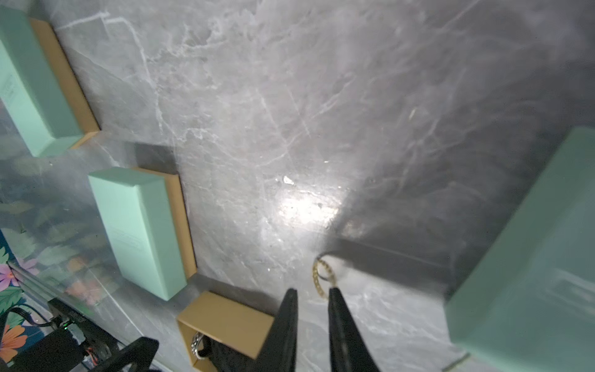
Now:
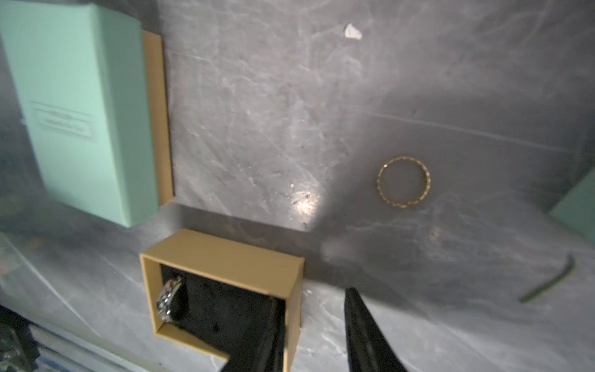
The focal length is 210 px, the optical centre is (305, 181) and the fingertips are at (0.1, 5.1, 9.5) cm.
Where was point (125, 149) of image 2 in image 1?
[161, 254]
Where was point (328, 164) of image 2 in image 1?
[289, 258]
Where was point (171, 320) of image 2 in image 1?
[200, 357]
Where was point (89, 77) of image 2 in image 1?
[138, 220]
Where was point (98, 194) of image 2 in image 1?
[149, 280]
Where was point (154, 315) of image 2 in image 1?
[189, 352]
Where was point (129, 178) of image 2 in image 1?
[165, 271]
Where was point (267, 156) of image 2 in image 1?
[250, 249]
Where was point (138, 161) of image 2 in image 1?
[170, 258]
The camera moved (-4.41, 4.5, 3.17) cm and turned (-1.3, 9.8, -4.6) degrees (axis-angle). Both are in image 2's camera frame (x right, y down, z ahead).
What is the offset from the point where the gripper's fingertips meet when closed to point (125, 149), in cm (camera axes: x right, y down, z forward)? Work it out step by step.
Same point in image 1: (161, 254)
Lens distortion: small, but non-square pixels can throw off triangulation
Depth ~ 8.6 cm
Right of the camera ~ -7.5 cm
Down from the camera ~ -1.2 cm
Offset = (right, down, depth) - fingertips = (-7.5, -1.2, 8.6) - (0.1, 5.1, 9.5) = (-7.6, -6.3, -0.9) cm
Between the fingers? no
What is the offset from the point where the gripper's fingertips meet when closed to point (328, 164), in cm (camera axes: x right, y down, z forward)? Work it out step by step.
Same point in image 1: (289, 258)
Lens distortion: small, but non-square pixels can throw off triangulation
Depth ~ 9.0 cm
Right of the camera = (x - centre x) * depth / focal length = (328 - 305) * 9.0 / 210 = 1.0 cm
Down from the camera = (y - centre y) * depth / focal length = (164 - 181) * 9.0 / 210 = -0.7 cm
Offset = (right, down, depth) - fingertips = (1.0, -0.7, 9.0) - (0.1, 5.1, 9.5) = (0.9, -5.8, -0.5) cm
Between the fingers? no
